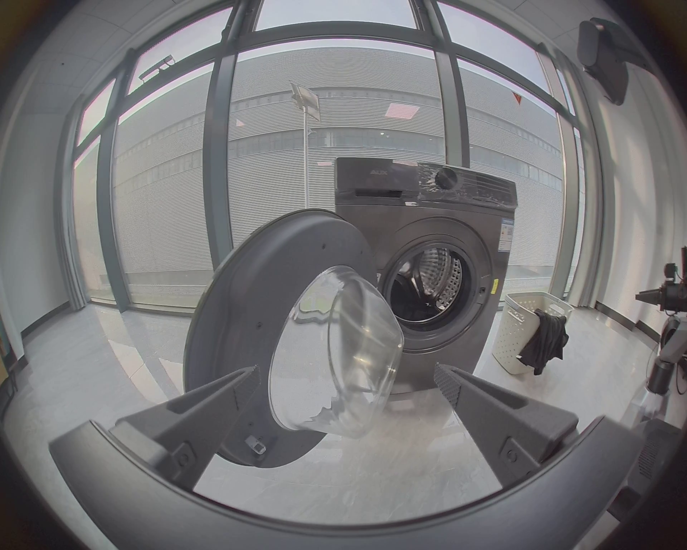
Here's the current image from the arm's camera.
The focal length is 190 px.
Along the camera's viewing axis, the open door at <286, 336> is 199 millimeters out.
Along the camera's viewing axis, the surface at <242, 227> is 1078 millimeters out.
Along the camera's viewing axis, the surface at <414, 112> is 873 millimeters out.
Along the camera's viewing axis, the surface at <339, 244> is 279 millimeters out.
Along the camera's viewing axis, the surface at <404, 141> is 939 millimeters out.
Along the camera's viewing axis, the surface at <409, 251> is 495 millimeters out.
